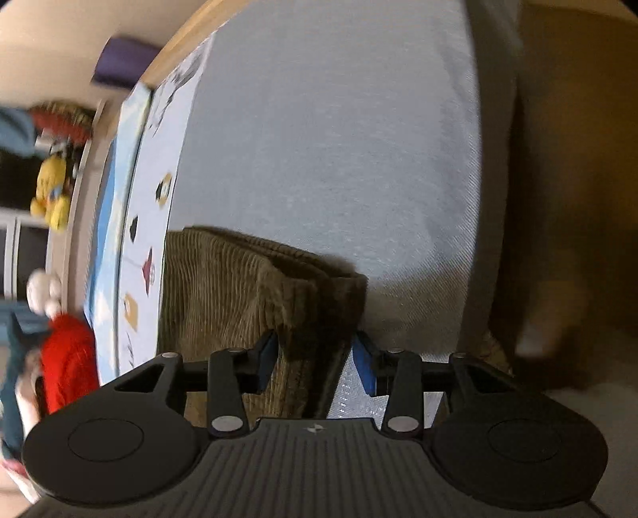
z offset the surface at (471, 333) from the surface at (266, 438):
7cm
estimated depth of the surface at (467, 96):
12cm
range to the surface at (284, 120):
22cm
the surface at (290, 72) depth estimate:
23cm
depth of the surface at (449, 305):
13cm
the surface at (183, 86) z-depth:
45cm
